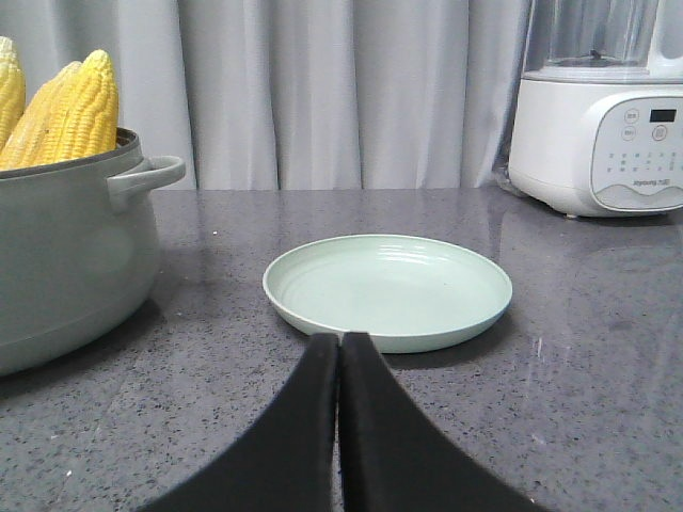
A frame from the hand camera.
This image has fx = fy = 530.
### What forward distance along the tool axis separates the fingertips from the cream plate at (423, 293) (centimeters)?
30.3

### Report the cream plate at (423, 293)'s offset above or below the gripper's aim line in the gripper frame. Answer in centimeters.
down by 13.3

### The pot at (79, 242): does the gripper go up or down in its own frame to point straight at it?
down

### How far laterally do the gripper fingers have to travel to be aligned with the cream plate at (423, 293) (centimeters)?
right by 7.3

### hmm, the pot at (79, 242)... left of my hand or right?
left

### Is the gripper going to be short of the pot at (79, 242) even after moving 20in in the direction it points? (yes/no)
No.

